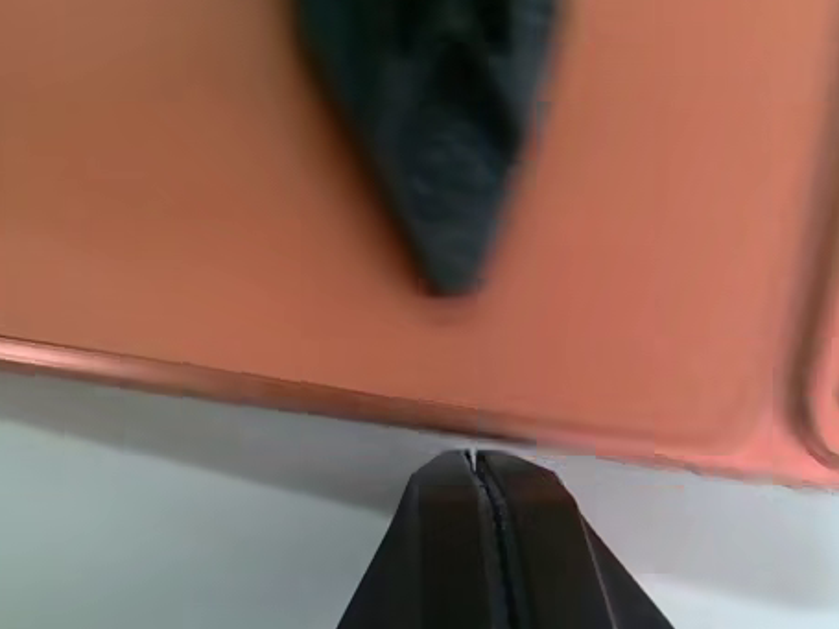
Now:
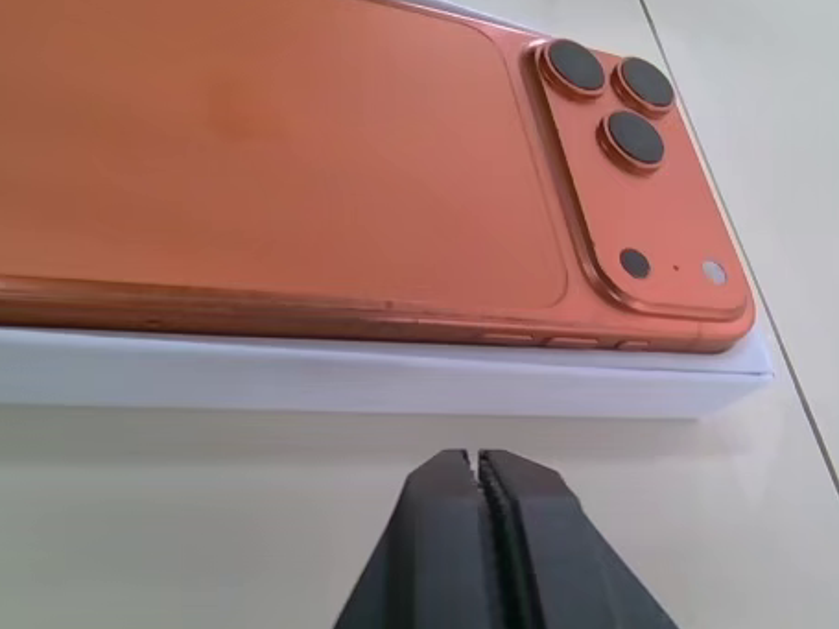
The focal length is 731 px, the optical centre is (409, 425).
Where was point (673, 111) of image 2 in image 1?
out of view
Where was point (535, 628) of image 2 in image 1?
on the gripper
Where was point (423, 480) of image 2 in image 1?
on the gripper
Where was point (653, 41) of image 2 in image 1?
out of view
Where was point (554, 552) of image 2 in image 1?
on the gripper
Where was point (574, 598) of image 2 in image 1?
on the gripper
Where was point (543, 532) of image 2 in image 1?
on the gripper
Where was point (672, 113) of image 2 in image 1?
out of view
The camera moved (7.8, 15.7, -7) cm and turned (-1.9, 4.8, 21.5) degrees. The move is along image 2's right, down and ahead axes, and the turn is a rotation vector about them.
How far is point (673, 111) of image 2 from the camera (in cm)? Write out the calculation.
Match in image 1: out of view, so can't triangulate
Depth by eye ~ 19.0 cm
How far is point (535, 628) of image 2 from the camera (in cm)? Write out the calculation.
Match in image 1: it moves with the camera, so can't triangulate
Depth by eye ~ 6.2 cm
